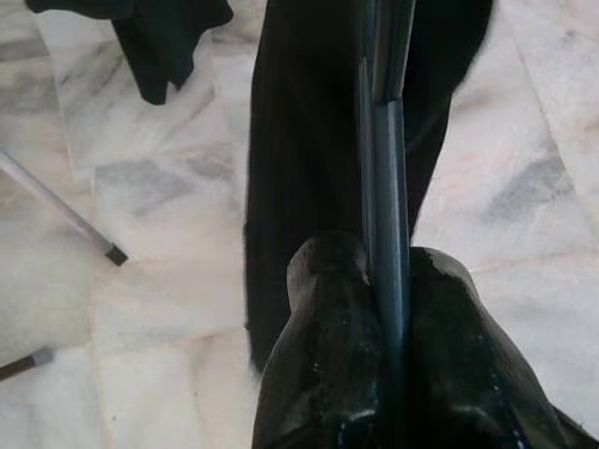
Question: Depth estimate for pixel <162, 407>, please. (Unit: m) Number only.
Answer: 0.748

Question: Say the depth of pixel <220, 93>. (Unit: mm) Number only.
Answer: 948

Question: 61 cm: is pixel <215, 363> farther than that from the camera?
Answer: yes

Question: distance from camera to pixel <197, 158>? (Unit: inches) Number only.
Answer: 35.4

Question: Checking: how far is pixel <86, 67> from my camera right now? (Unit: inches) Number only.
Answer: 38.9

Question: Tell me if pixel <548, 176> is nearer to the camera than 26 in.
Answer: no

